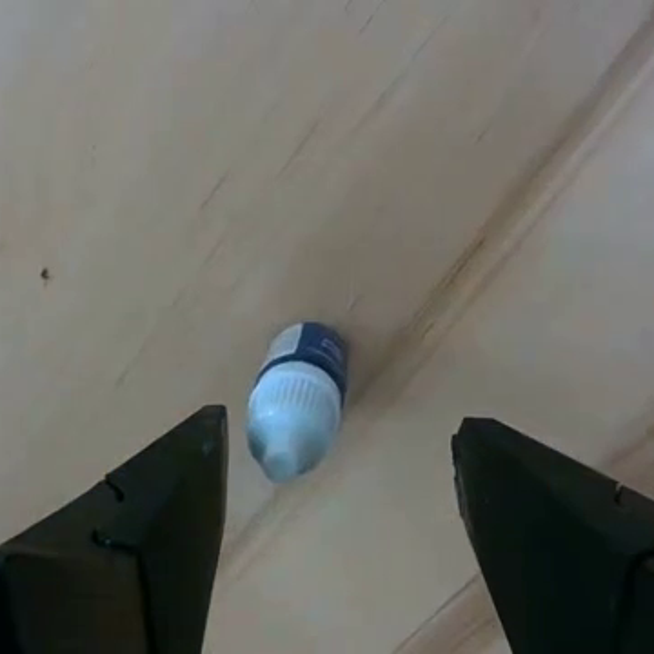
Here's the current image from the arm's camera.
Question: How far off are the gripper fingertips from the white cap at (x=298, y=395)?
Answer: 1.4 cm in a straight line.

